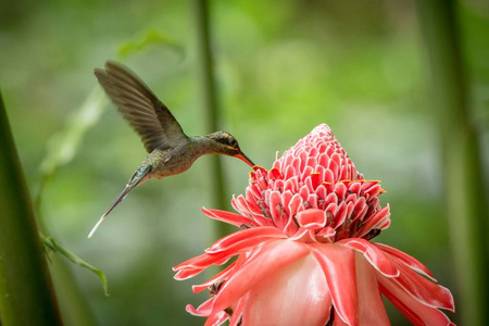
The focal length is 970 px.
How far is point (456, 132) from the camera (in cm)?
77.2
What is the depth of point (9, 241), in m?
0.577
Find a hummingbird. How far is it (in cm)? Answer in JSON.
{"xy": [158, 130], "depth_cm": 75.6}
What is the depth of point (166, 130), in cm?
76.0
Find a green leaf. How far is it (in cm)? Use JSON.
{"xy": [75, 260], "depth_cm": 62.8}
